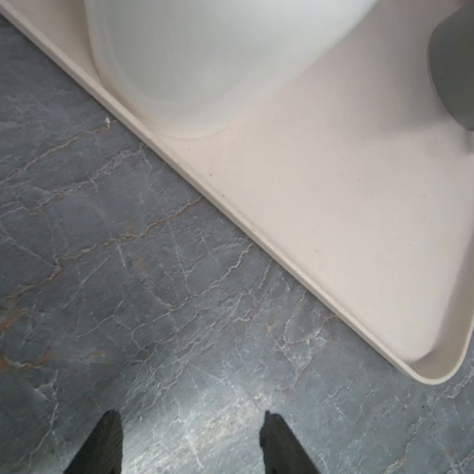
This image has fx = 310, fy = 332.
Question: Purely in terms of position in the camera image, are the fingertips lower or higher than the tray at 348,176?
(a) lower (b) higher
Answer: a

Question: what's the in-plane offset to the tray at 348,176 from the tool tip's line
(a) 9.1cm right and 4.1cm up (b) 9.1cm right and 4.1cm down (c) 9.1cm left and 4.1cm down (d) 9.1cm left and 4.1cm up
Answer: a

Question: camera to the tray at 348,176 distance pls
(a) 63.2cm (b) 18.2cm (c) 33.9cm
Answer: b

